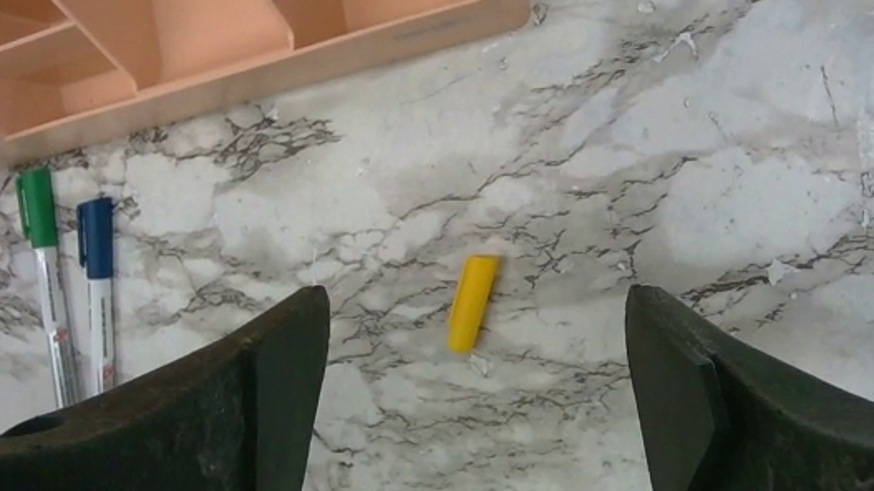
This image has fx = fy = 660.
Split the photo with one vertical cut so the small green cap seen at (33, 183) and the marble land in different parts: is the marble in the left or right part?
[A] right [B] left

[A] right

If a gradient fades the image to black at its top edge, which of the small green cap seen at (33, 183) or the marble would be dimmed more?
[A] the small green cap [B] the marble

[B] the marble

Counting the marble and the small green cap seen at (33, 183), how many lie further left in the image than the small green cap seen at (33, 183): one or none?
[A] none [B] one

[A] none

